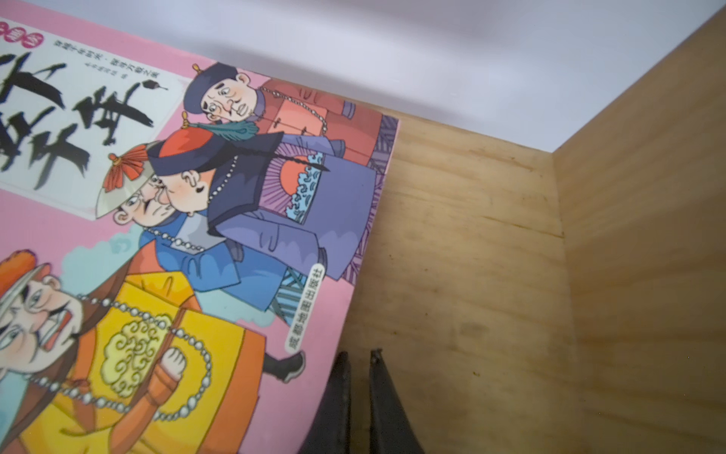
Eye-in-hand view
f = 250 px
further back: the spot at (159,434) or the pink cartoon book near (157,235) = the pink cartoon book near (157,235)
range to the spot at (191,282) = 8.7 centimetres
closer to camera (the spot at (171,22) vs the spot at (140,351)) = the spot at (140,351)
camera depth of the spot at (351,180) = 10.7 centimetres
